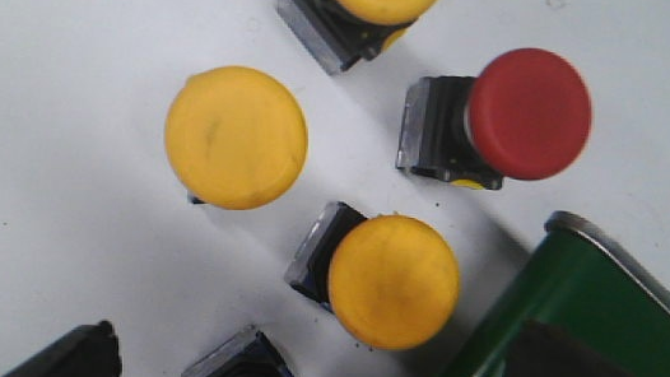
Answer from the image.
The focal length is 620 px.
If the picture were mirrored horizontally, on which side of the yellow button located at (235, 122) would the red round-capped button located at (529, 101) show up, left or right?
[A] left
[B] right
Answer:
A
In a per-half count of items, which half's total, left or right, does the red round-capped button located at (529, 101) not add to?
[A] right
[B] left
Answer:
B
